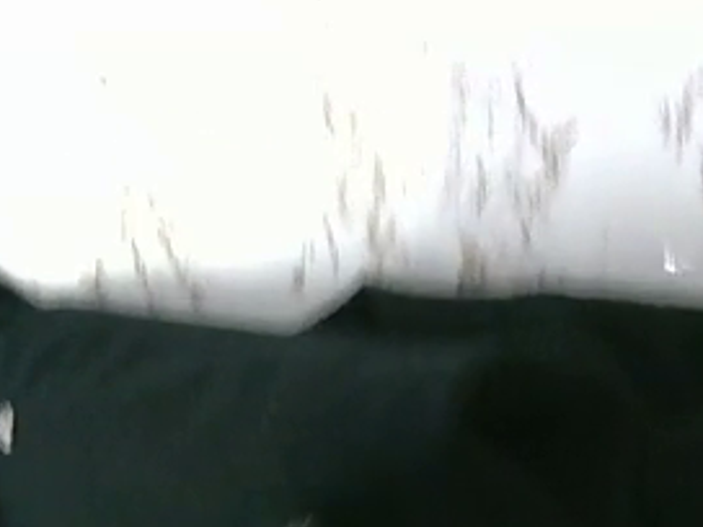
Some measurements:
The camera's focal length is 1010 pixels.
**How much distance separates the camera from point <427, 515> in metres? Round it.**
0.13

**Distance of point <37, 109> from the lens in metres? Round it.**
0.23

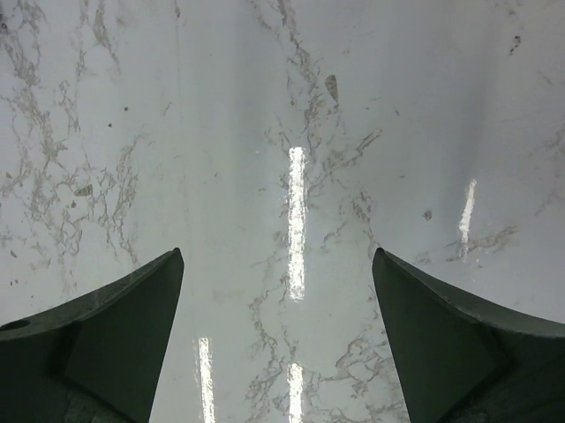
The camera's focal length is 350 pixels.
**How much distance separates the camera from point <540, 224> in metres? Round it.**
0.18

**Distance of point <104, 133> from the lens in metres? Round it.**
0.28

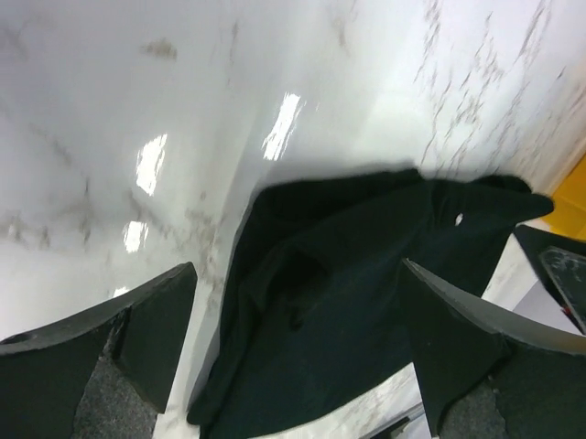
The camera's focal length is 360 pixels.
**How much distance separates the camera from point <522, 50> in metres? Round it.**
0.23

**Distance of point <275, 258> from the lens in metres? Round it.**
0.16

